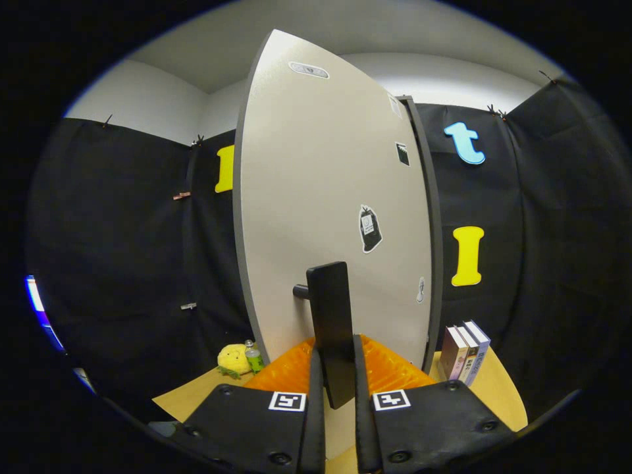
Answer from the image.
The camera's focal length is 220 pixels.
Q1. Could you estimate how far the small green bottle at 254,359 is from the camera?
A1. It's about 61.0 cm away.

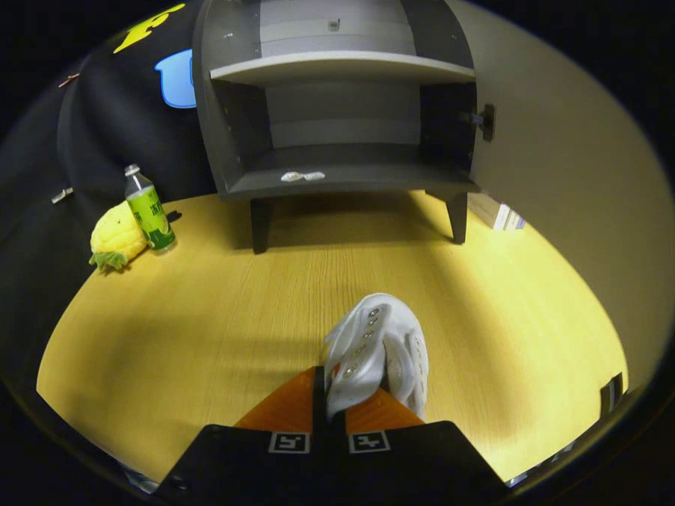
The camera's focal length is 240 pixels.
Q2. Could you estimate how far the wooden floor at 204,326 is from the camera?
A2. It's about 25.7 cm away.

